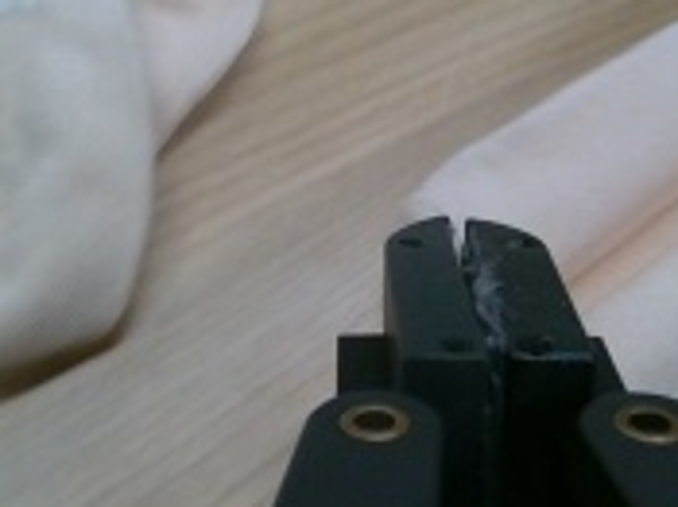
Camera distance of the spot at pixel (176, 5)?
0.175 meters.
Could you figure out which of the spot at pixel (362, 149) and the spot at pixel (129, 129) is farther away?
The spot at pixel (362, 149).
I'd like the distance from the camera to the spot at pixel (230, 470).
0.131 meters.
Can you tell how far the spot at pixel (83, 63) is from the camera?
0.149 meters.
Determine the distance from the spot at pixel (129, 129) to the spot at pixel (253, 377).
0.047 meters.
